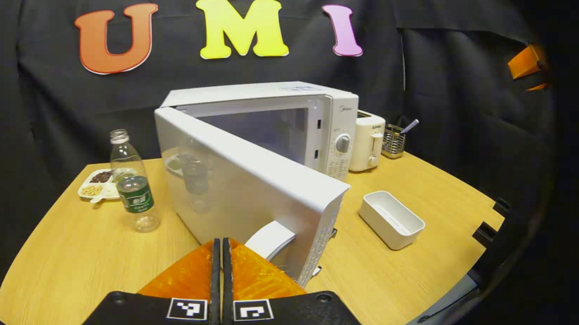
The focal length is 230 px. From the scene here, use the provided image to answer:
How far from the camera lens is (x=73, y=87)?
44.6cm

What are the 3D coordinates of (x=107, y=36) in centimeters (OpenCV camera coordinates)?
(-57.2, -47.9, 44.7)

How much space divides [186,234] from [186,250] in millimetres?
42

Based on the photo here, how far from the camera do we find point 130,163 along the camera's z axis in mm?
297

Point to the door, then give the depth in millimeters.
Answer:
[244, 185], 165 millimeters

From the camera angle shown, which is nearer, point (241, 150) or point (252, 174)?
point (252, 174)

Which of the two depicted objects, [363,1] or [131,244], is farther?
[363,1]

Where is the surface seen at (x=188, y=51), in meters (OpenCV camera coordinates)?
(-0.327, -0.434, 0.630)

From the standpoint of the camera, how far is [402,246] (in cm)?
35.1

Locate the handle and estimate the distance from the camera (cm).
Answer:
[271, 238], 14.0 cm

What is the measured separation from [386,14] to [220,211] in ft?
4.127

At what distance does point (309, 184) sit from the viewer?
13.9 centimetres

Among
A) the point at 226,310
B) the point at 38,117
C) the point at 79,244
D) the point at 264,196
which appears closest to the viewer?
the point at 226,310

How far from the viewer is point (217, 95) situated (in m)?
0.409

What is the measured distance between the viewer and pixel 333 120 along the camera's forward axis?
1.483 ft

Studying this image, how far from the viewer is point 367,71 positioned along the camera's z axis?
98.3 centimetres

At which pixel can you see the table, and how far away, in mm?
(75, 259), 221 mm

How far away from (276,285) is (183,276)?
0.046 meters

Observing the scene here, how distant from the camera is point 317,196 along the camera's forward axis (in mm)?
129

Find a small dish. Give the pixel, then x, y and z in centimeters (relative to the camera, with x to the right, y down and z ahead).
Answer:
(97, 181), at (-49.2, 7.3, 43.4)

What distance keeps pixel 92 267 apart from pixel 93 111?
23.72 inches
